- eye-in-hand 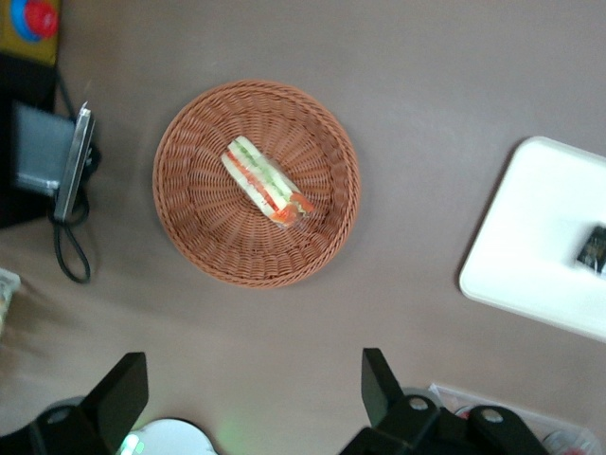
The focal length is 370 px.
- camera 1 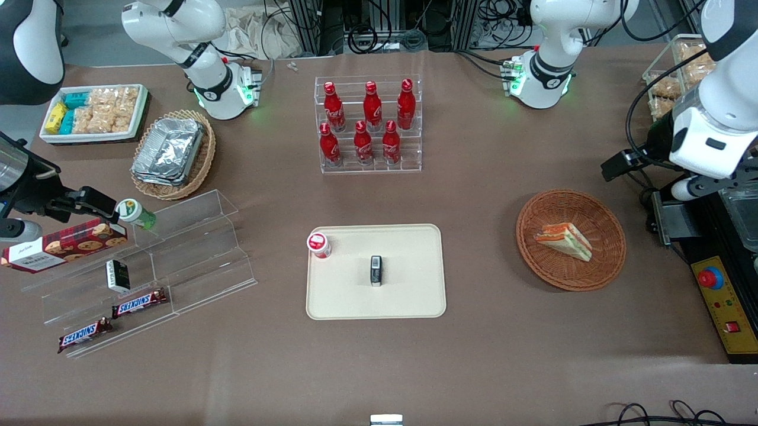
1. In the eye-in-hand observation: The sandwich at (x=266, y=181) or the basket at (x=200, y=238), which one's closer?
the sandwich
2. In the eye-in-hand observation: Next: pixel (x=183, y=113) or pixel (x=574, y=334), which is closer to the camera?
pixel (x=183, y=113)
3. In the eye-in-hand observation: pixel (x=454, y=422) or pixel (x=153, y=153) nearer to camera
pixel (x=454, y=422)
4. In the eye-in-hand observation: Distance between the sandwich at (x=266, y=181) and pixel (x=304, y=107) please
11.7 cm
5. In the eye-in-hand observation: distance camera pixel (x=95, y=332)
64.4 cm
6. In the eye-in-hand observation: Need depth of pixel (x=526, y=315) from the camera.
61.7 cm
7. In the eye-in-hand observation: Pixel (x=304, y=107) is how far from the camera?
49.4 cm
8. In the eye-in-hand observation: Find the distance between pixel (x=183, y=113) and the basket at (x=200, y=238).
18.5 cm
